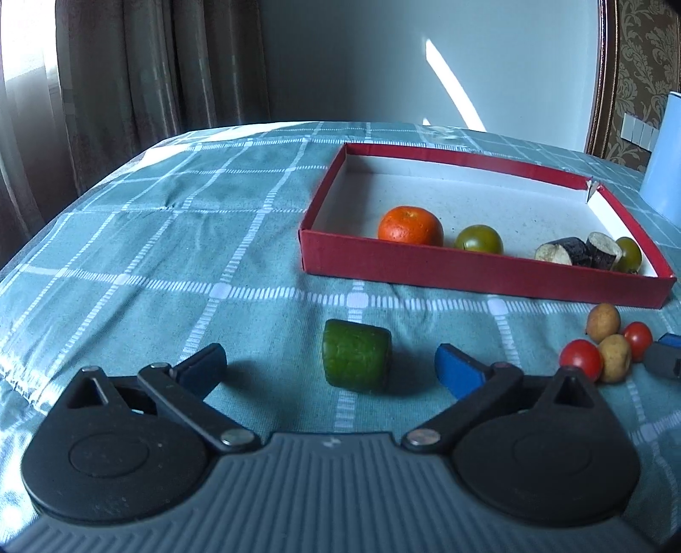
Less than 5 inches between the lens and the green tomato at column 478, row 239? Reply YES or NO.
NO

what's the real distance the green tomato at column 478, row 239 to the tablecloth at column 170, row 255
Approximately 9.0 inches

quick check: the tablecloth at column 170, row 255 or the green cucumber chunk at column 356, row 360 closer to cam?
The green cucumber chunk

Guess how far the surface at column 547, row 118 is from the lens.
Approximately 31.5 inches

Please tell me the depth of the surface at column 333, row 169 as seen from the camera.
Approximately 10.9 inches

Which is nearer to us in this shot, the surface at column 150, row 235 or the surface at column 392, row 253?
The surface at column 392, row 253

